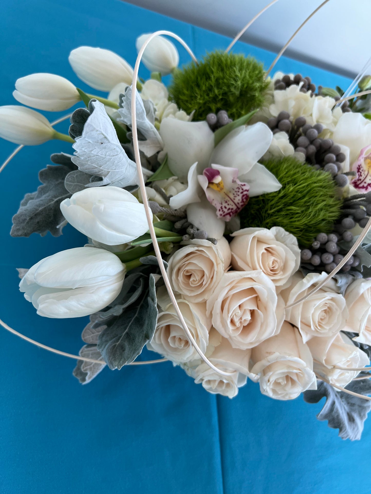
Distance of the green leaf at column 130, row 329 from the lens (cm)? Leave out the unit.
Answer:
27.1
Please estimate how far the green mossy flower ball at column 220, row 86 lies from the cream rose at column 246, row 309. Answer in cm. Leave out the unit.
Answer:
16.3
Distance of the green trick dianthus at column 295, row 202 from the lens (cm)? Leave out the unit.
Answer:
28.0
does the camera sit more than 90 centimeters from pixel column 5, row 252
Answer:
nope
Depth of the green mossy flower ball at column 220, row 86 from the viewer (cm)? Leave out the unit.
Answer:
29.4
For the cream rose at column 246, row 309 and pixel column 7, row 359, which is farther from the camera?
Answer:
pixel column 7, row 359
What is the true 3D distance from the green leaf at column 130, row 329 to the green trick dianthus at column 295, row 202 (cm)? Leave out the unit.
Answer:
14.5
